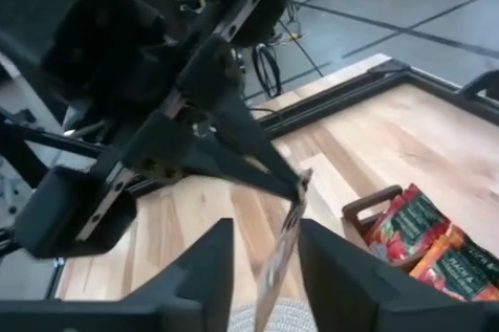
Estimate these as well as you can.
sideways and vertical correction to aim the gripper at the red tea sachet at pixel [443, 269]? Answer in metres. right: 0.169; down: 0.124
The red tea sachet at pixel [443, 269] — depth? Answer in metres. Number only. 0.288
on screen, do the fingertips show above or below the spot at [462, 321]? above
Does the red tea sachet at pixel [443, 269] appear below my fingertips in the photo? yes
